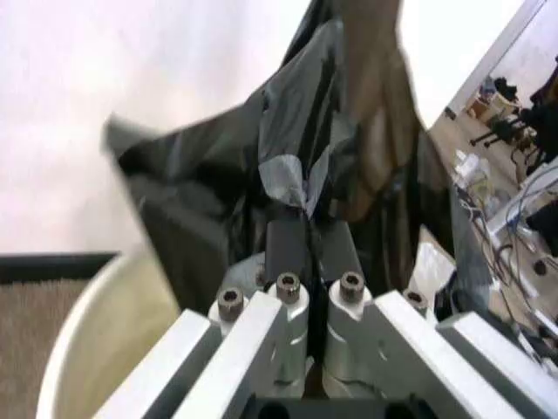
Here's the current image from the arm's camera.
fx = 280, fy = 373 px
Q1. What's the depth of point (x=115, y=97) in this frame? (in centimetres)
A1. Roughly 34.4 centimetres from the viewpoint.

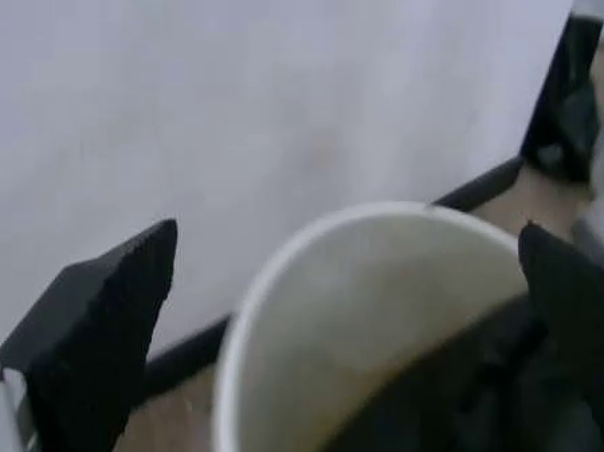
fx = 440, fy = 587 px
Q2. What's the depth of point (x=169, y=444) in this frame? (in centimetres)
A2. Roughly 49.1 centimetres from the viewpoint.

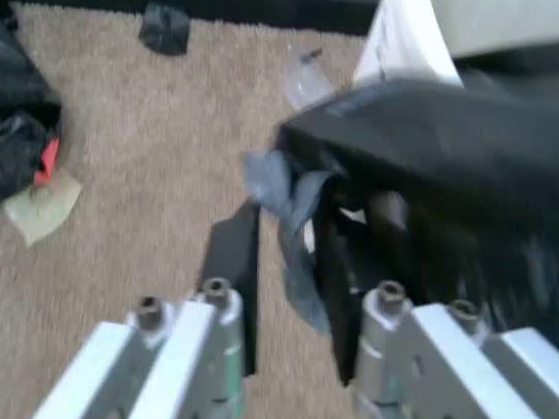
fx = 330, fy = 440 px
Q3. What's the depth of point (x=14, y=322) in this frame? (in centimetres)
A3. Roughly 29.6 centimetres from the viewpoint.

